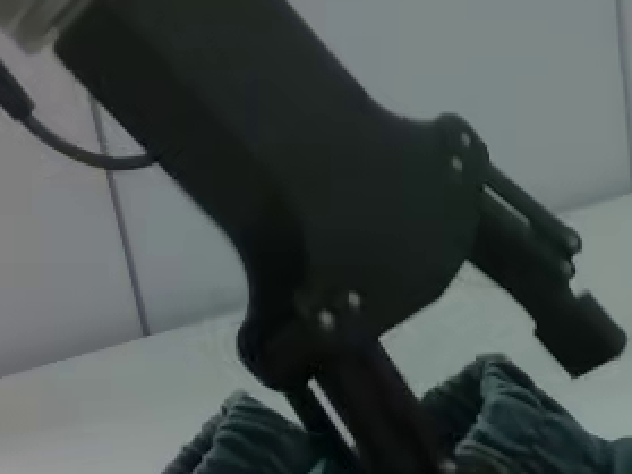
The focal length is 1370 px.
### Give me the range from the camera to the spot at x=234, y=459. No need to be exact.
44 centimeters

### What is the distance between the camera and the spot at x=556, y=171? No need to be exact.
99 centimeters

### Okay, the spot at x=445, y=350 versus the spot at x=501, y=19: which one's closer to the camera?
the spot at x=445, y=350

